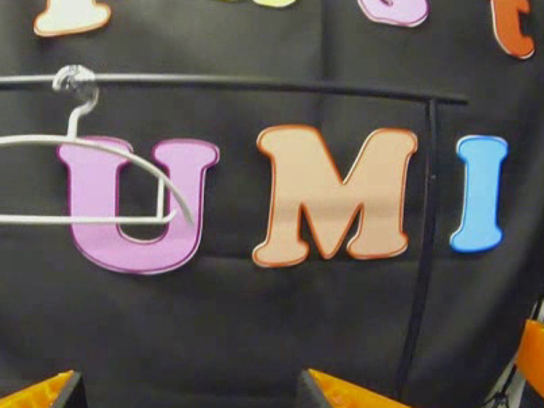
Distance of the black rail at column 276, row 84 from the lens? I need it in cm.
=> 47 cm
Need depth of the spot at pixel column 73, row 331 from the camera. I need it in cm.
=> 73 cm
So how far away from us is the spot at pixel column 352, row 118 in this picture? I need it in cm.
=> 81 cm
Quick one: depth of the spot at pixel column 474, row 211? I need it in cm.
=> 89 cm
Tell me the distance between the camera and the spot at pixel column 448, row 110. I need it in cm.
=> 86 cm
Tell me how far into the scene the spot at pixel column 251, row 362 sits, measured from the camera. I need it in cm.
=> 81 cm
